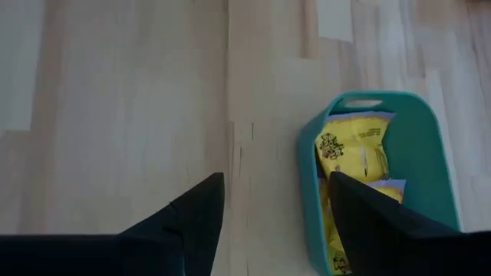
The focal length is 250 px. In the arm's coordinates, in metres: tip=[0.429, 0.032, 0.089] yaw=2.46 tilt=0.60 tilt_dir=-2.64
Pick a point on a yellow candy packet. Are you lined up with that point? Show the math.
Yellow candy packet: at (348, 141)
Where the gripper would land if lowered vertically: (230, 184)
Gap right in the image ≈ 0.093 m
Gap up in the image ≈ 0.036 m
Image right, in the arm's axes = (cos(yaw), sin(yaw)) = (cos(2.46), sin(2.46)) = (-0.777, 0.630)
Image up, in the arm's axes = (-sin(yaw), cos(yaw)) = (-0.630, -0.777)
Move = gap right · image right + gap up · image up = 0.093 · (-0.777, 0.630) + 0.036 · (-0.630, -0.777) = (-0.095, 0.031) m
New position = tip + move = (0.429, 0.032) + (-0.095, 0.031) = (0.334, 0.063) m
Length of the move = √((-0.095)² + 0.031²) = 0.100 m
Lined up (within 0.02 m)? 0.100 ≥ 0.02, so no
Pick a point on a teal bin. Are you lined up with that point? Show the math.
Teal bin: at (413, 145)
Where the gripper would land if lowered vertically: (230, 184)
Gap right in the image ≈ 0.149 m
Gap up in the image ≈ 0.034 m
Image right, in the arm's axes = (cos(yaw), sin(yaw)) = (cos(2.46), sin(2.46)) = (-0.777, 0.630)
Image up, in the arm's axes = (-sin(yaw), cos(yaw)) = (-0.630, -0.777)
Move = gap right · image right + gap up · image up = 0.149 · (-0.777, 0.630) + 0.034 · (-0.630, -0.777) = (-0.137, 0.067) m
New position = tip + move = (0.429, 0.032) + (-0.137, 0.067) = (0.292, 0.099) m
Length of the move = √((-0.137)² + 0.067²) = 0.153 m
Lined up (within 0.02 m)? 0.153 ≥ 0.02, so no
